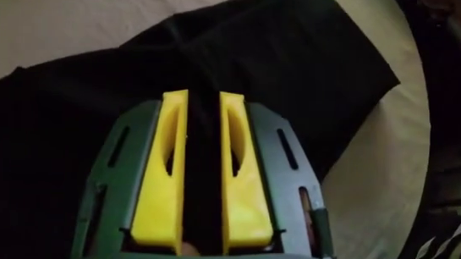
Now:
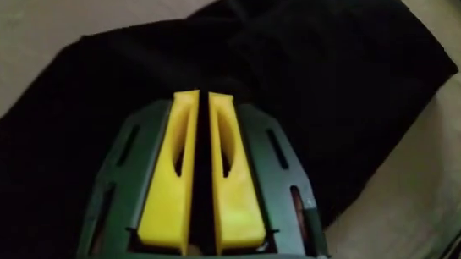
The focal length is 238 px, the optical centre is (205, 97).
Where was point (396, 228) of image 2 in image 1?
[344, 238]
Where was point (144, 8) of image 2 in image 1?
[81, 32]
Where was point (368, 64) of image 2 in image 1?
[309, 86]
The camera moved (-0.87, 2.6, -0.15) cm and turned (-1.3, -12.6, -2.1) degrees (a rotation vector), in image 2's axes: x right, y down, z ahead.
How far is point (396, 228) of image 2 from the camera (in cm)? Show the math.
Match in image 1: (344, 238)
Lens distortion: too large to triangulate
Depth ≈ 20.1 cm
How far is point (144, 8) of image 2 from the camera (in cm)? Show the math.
Match in image 1: (81, 32)
Lens distortion: too large to triangulate
Depth ≈ 29.6 cm
